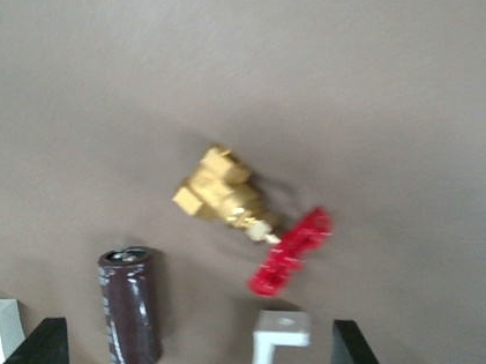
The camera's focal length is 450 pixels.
Input: Compute the norm of the vector from the dark brown capacitor at [129, 307] to point [425, 351]. Measure in centimeters. Answer in JSON.
Output: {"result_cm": 16.2}
Input: Compute the norm of the vector from point [195, 223] to point [32, 38]. Measure in centimeters. Answer in JSON.
Output: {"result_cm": 13.5}
Input: Compute the norm of the vector from point [305, 138] to point [219, 220]. Measure in centimeters. Answer in JSON.
Output: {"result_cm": 6.4}
Input: Compute the norm of the vector from point [331, 298] to point [275, 324]. Measure in centimeters. Answer in JSON.
Output: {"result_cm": 3.6}
Input: Compute the depth of the dark brown capacitor at [129, 307] in camera coordinates. Measure in centimeters. Answer in JSON.
Output: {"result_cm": 23.4}
